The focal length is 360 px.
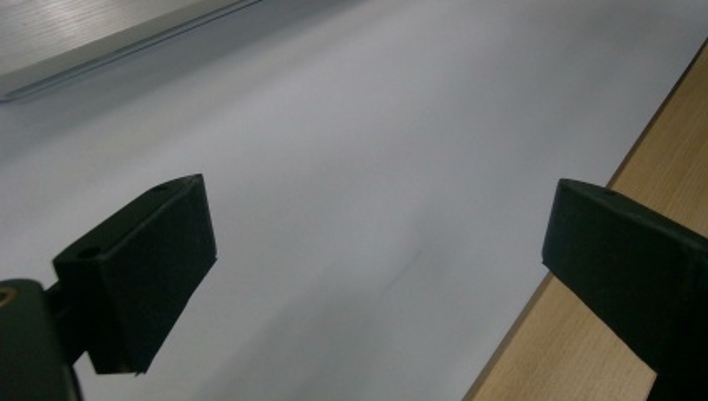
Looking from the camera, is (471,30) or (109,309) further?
(471,30)

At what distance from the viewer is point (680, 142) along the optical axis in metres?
0.213

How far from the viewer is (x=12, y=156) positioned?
17.2 cm

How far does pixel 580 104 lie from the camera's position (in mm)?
220

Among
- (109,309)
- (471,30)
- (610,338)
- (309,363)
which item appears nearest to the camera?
(109,309)

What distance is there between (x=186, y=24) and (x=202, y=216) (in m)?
0.194

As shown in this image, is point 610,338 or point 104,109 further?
point 104,109

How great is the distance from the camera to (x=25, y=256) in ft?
0.474

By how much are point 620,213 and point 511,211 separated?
100 millimetres

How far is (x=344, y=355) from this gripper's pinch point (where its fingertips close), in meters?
0.058

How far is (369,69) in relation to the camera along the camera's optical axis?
8.84 inches

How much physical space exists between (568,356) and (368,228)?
9.8 centimetres

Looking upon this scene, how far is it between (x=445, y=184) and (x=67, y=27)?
0.759 ft

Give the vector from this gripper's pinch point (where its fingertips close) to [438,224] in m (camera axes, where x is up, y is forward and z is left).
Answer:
(-0.009, 0.053, -0.028)

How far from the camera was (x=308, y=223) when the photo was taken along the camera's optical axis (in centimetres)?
16.0

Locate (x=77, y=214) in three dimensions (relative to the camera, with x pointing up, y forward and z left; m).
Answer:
(-0.006, 0.156, 0.120)

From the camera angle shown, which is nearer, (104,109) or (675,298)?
(675,298)

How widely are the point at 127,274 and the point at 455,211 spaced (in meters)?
0.137

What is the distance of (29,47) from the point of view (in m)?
0.196

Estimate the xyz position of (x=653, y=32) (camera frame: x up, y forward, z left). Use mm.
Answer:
(127, 273, -227)

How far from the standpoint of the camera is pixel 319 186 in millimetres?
172

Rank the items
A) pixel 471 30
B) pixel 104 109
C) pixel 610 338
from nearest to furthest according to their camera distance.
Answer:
1. pixel 610 338
2. pixel 104 109
3. pixel 471 30

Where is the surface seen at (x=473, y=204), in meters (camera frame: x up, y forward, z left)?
(-0.002, 0.172, -0.056)

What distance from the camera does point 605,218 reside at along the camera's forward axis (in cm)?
7.7

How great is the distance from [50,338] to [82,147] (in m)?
0.164

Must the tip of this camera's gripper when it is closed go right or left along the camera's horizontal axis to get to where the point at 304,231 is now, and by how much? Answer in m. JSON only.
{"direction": "left", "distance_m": 0.031}

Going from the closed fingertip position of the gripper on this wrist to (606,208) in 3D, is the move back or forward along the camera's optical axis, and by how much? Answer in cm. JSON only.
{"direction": "back", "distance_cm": 3.5}
